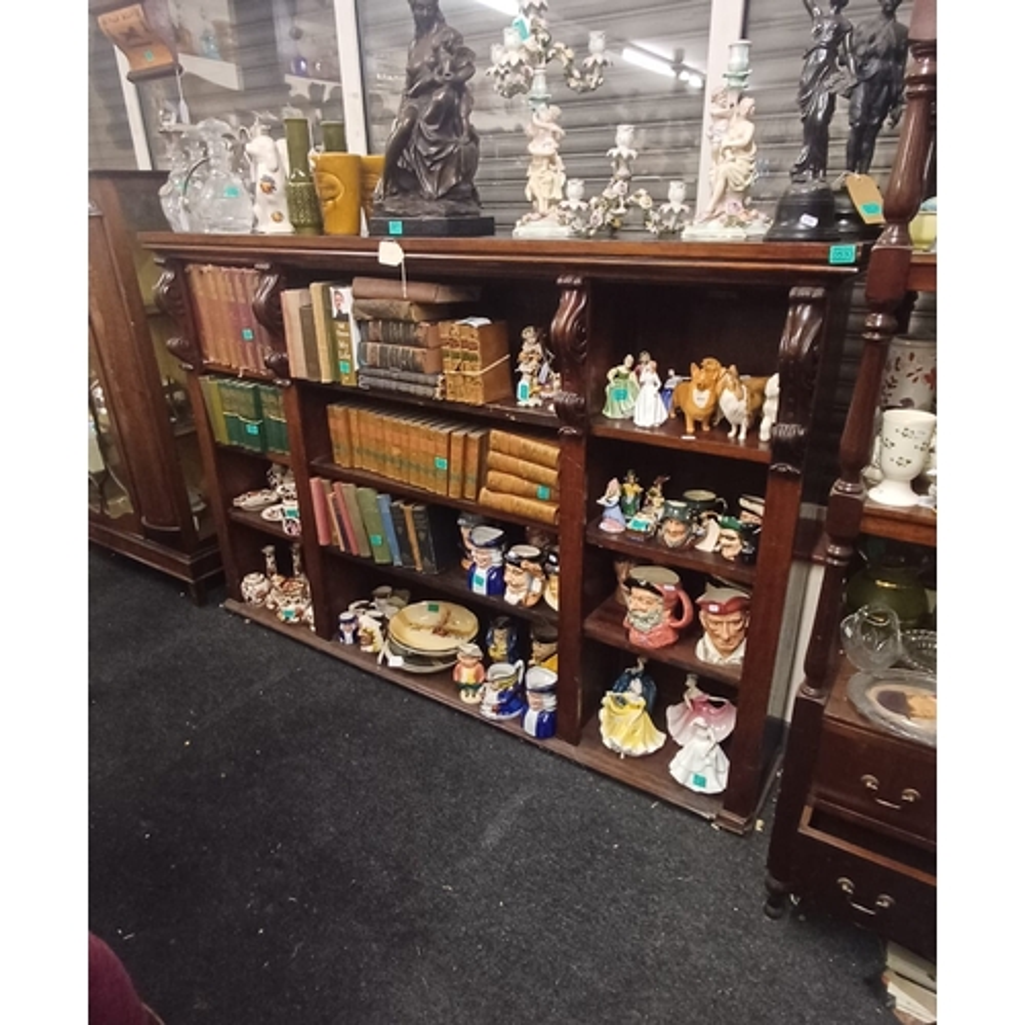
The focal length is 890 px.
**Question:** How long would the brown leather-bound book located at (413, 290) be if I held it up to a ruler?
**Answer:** Roughly 0.25 m.

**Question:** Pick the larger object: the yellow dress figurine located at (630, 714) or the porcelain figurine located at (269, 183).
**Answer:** The porcelain figurine.

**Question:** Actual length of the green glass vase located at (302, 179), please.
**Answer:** Roughly 0.25 m.

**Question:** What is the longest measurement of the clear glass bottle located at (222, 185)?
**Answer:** Roughly 0.28 m.

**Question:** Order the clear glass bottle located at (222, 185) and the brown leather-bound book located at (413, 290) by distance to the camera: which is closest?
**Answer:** The brown leather-bound book.

